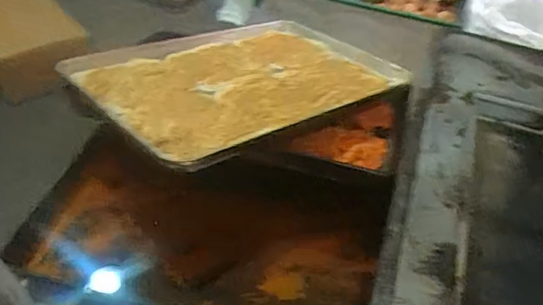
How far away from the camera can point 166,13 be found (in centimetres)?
242.6

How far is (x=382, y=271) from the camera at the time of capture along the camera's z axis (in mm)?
565

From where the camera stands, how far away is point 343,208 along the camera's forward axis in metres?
0.864

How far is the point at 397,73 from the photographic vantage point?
3.620 feet

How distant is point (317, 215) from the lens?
0.880 meters

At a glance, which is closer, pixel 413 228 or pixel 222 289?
pixel 413 228

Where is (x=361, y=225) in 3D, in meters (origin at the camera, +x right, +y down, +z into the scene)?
(0.147, 0.120, 0.852)

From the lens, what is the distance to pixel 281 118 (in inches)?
35.34

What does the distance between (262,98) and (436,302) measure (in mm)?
529

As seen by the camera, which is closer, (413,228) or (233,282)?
(413,228)

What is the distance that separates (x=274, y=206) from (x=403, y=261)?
358 millimetres

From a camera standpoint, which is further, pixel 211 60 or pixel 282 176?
pixel 211 60

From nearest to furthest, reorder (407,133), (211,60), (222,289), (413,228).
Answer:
(413,228)
(222,289)
(407,133)
(211,60)

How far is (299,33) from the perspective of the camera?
1.238m

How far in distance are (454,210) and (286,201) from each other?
324 millimetres

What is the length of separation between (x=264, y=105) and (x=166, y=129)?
0.185 m

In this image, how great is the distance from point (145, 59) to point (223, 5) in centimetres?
161.4

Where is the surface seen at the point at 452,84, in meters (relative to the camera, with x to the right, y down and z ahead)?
(0.294, -0.111, 0.847)

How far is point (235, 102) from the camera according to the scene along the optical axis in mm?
917

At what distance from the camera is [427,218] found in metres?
0.617

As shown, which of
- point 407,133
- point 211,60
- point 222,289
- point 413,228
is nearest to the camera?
point 413,228

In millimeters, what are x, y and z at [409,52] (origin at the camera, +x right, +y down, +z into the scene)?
(364, -264, 1377)

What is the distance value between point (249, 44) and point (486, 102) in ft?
1.818
